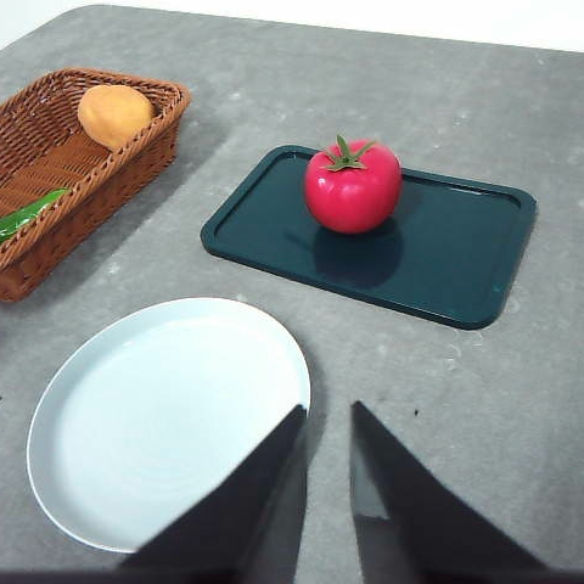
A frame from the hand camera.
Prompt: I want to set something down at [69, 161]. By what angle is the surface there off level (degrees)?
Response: 9 deg

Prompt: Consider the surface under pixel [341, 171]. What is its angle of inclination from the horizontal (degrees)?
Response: 13 deg

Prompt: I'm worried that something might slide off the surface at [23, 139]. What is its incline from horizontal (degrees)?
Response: 71 deg

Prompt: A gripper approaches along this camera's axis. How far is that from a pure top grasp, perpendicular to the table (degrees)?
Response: 42 deg

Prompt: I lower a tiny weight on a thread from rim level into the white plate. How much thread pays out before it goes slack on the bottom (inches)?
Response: 0.6 inches

